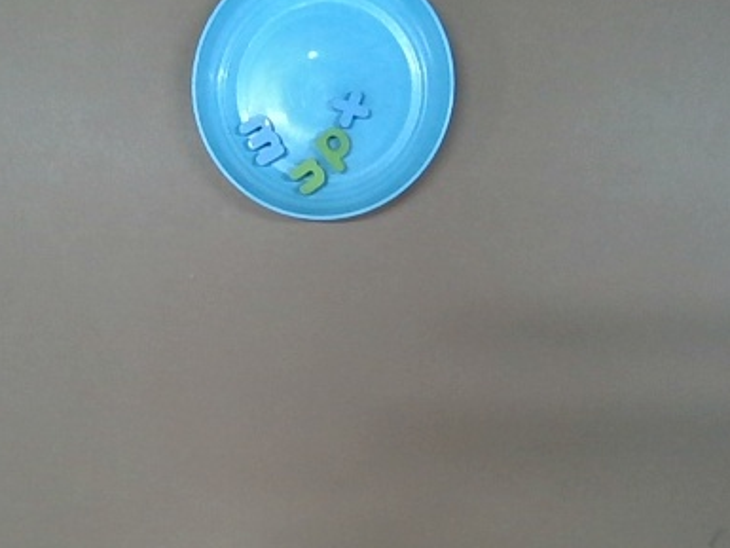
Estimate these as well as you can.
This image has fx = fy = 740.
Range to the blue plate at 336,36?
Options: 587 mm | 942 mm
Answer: 587 mm
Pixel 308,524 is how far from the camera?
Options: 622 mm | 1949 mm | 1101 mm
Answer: 622 mm
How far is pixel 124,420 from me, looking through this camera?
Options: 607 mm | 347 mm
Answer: 607 mm
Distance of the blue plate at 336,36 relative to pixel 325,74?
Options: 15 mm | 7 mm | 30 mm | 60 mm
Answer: 30 mm
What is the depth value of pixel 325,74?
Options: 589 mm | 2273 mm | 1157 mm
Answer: 589 mm
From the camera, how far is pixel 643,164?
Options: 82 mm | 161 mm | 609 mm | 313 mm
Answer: 609 mm
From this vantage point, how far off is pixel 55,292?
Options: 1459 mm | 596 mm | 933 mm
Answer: 596 mm
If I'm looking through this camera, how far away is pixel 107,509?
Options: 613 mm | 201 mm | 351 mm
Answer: 613 mm
